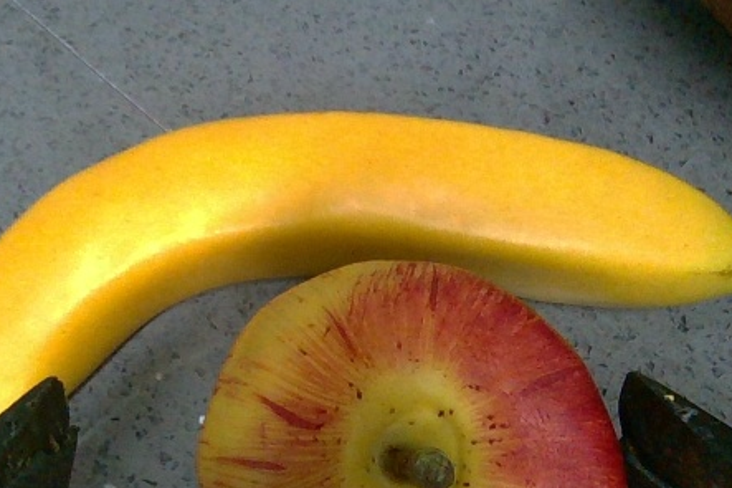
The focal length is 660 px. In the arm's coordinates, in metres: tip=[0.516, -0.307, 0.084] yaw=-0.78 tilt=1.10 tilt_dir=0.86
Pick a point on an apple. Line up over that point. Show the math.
Apple: pixel (412, 464)
Going straight down, the gripper lands at: (328, 385)
Error right in the picture ≈ 0.012 m
Error up in the picture ≈ -0.013 m
Picture right, in the arm's axes = (cos(yaw), sin(yaw)) = (cos(-0.78), sin(-0.78)) = (0.711, -0.703)
Picture up, in the arm's axes = (-sin(yaw), cos(yaw)) = (0.703, 0.711)
Move = error right × picture right + error up × picture up = 0.012 × (0.711, -0.703) + (-0.013) × (0.703, 0.711) = (-0.001, -0.018) m
New position = tip + move = (0.516, -0.307) + (-0.001, -0.018) = (0.515, -0.325) m
Distance to move = √((-0.001)² + (-0.018)²) = 0.018 m
Lined up before moving (within 0.02 m)? 0.018 < 0.02, so yes
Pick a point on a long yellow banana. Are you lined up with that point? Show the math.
Long yellow banana: pixel (202, 207)
Going straight down, the gripper lands at: (328, 385)
Error right in the picture ≈ -0.028 m
Error up in the picture ≈ 0.052 m
Picture right, in the arm's axes = (cos(yaw), sin(yaw)) = (cos(-0.78), sin(-0.78)) = (0.711, -0.703)
Picture up, in the arm's axes = (-sin(yaw), cos(yaw)) = (0.703, 0.711)
Move = error right × picture right + error up × picture up = -0.028 × (0.711, -0.703) + 0.052 × (0.703, 0.711) = (0.017, 0.057) m
New position = tip + move = (0.516, -0.307) + (0.017, 0.057) = (0.533, -0.250) m
Distance to move = √(0.017² + 0.057²) = 0.059 m
Lined up (within 0.02 m)? 0.059 ≥ 0.02, so no
